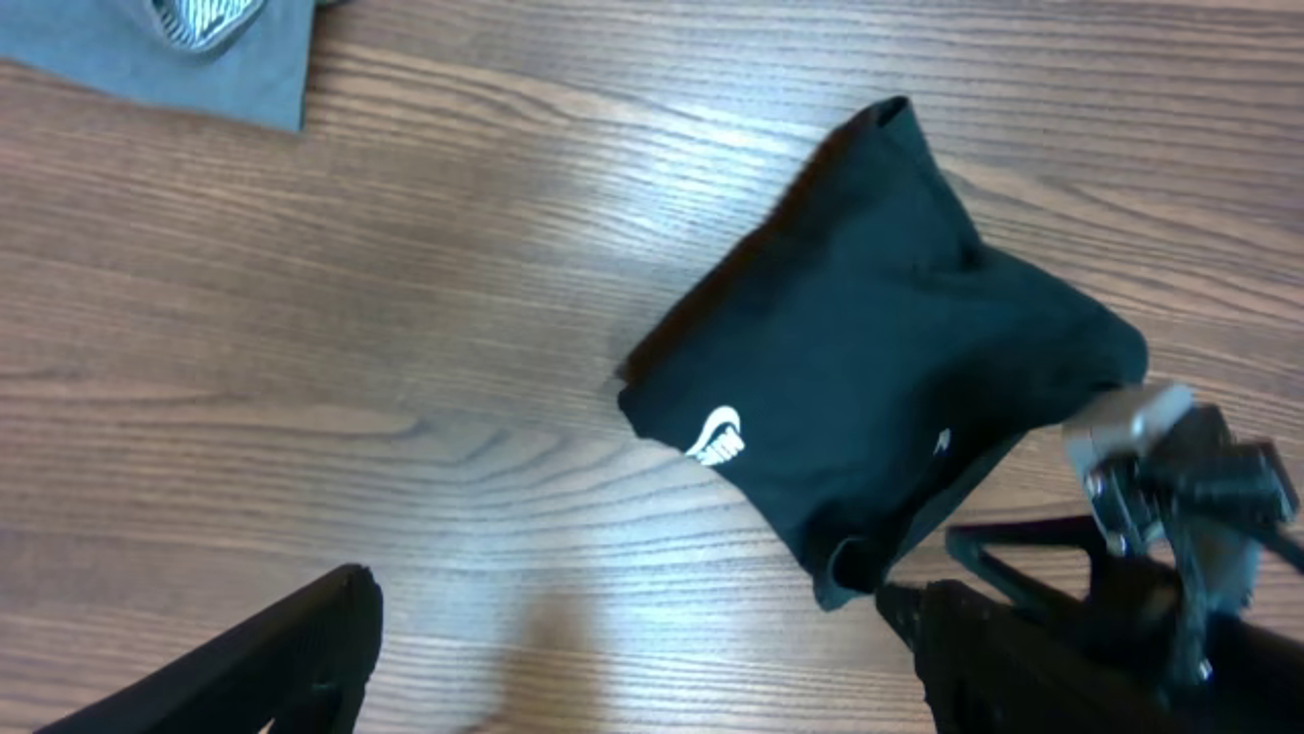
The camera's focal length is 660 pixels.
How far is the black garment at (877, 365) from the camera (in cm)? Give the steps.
Physical size ≈ 17.1 cm
Edge pixels: (748, 494), (995, 249)
Size in the image = √((995 - 748)² + (494 - 249)²) = 348 px
Distance from the camera = focal length · physical size / size in the image = 660 · 17.1 / 348 = 32.4 cm
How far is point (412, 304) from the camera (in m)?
0.307
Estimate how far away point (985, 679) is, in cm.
7.8
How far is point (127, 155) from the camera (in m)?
0.280
